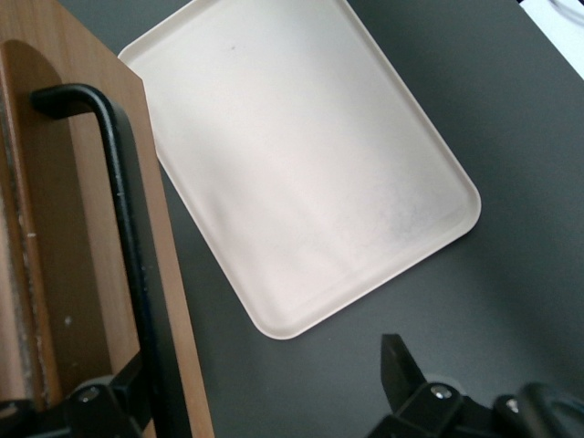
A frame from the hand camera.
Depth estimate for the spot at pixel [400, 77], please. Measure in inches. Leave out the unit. 14.3
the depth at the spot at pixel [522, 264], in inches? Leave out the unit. 13.6
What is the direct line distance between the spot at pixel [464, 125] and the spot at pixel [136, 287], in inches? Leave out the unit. 13.7
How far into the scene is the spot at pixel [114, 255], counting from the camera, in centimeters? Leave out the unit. 16.2
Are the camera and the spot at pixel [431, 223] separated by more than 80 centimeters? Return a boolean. false
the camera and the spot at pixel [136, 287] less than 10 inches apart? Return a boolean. true
